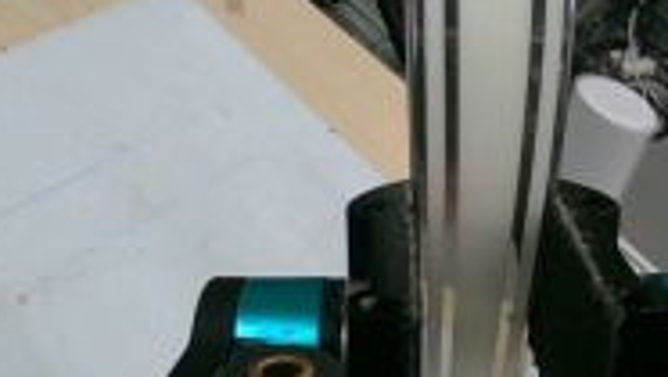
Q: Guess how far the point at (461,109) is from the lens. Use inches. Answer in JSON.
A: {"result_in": 3.3}
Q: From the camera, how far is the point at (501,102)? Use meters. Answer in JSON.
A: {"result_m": 0.082}
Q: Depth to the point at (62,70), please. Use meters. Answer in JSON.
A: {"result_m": 0.544}
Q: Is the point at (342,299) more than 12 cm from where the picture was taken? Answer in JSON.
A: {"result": false}
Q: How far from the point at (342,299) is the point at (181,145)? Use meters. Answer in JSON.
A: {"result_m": 0.432}
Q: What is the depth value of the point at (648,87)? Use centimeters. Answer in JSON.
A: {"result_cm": 146.4}
